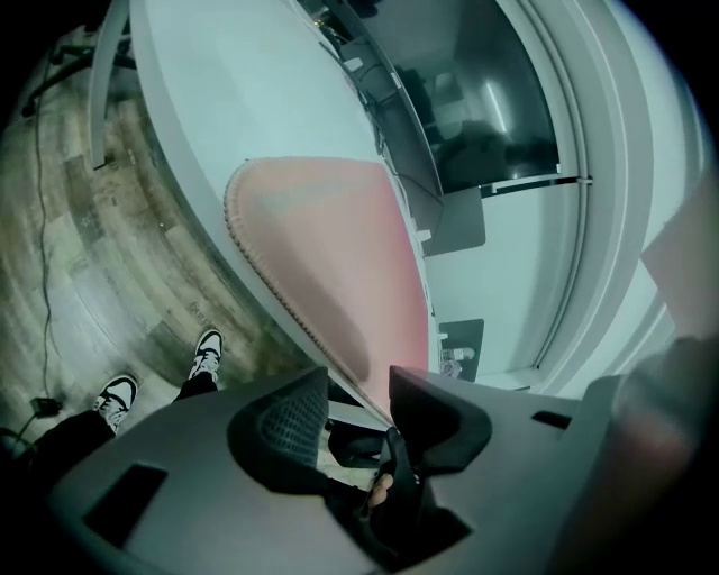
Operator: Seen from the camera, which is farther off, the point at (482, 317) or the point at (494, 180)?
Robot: The point at (482, 317)
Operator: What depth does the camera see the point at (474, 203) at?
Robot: Around 47.7 centimetres
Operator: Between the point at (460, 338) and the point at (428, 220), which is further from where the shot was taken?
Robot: The point at (460, 338)
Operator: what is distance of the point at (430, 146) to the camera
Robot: Around 33.2 centimetres
